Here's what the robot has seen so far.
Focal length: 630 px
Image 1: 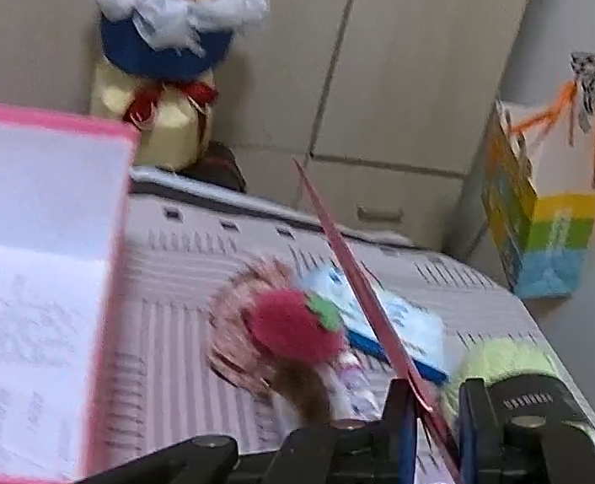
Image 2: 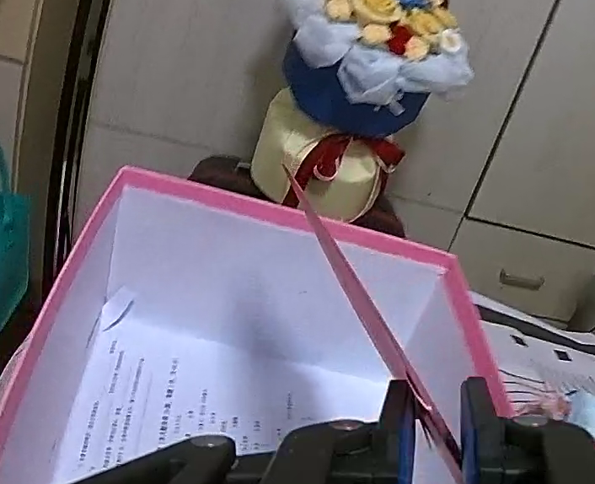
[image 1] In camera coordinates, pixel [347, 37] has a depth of one hundred eleven centimetres.
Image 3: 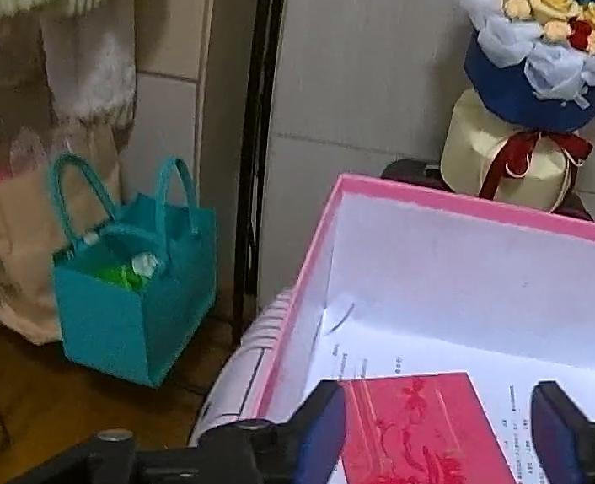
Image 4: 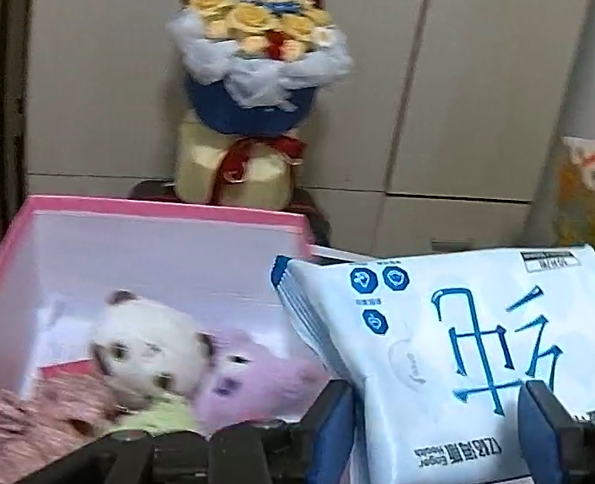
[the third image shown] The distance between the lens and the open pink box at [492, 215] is thirty-five centimetres.
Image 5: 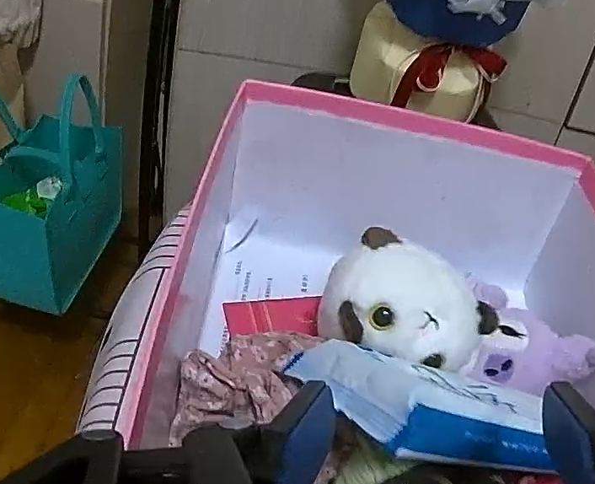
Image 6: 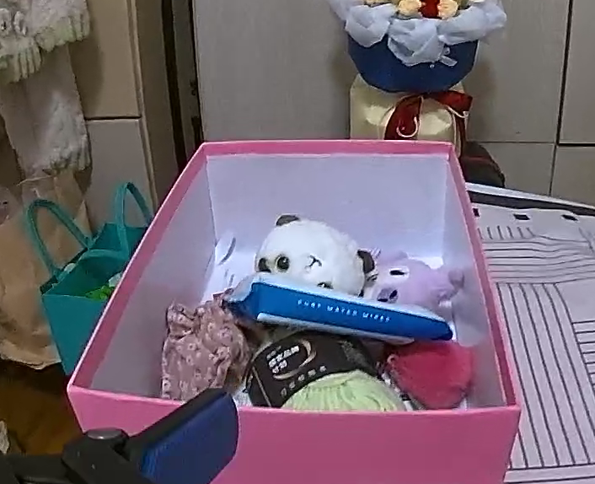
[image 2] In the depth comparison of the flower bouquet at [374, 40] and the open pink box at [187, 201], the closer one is the open pink box.
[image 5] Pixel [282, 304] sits thirty-six centimetres from the camera.
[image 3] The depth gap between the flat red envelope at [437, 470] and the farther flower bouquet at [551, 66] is thirty-six centimetres.
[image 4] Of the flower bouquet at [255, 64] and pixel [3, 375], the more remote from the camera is the flower bouquet at [255, 64].
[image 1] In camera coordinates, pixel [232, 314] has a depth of forty centimetres.
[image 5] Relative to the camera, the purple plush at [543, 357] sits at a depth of thirty centimetres.
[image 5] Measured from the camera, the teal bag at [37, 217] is eighty-five centimetres away.
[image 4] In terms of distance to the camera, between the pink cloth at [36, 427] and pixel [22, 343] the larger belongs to pixel [22, 343].
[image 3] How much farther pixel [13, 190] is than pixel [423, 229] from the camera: sixty-one centimetres.
